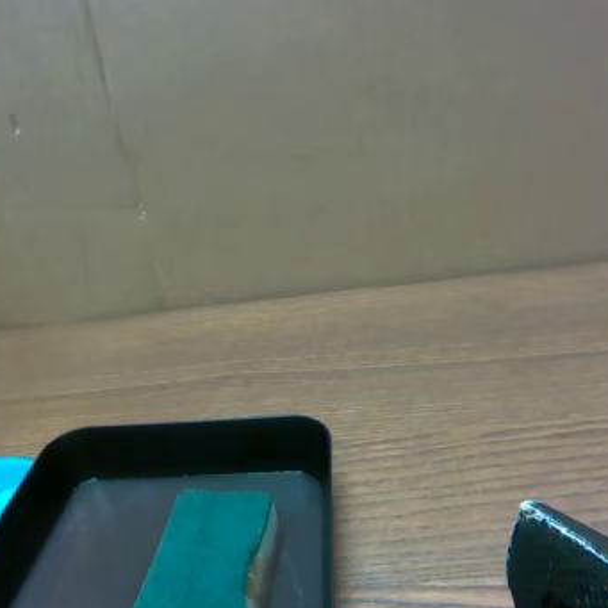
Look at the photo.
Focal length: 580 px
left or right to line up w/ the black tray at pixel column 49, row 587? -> left
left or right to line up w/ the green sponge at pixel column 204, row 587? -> left
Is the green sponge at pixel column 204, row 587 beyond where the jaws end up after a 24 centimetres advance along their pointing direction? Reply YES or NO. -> NO.
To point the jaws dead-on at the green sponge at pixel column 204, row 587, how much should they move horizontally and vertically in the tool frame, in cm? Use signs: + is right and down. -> [-1.2, 15.7]
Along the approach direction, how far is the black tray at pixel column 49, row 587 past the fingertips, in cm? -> 15.8
